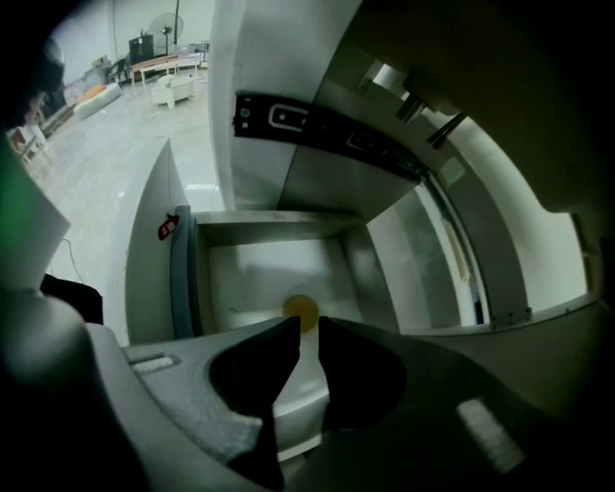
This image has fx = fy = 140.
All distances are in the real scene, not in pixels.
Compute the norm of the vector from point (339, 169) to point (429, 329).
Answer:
45.2 centimeters
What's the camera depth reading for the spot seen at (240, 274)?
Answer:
16.2 centimeters
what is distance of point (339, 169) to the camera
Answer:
12.8 centimeters
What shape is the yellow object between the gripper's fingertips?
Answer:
The yellow object looks round.
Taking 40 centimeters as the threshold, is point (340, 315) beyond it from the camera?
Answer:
no
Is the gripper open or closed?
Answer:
Nearly closed, with a small gap
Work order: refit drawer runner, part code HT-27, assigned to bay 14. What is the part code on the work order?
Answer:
The part code on the work order is HT-27.
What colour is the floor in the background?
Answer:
The floor is white or pale grey.
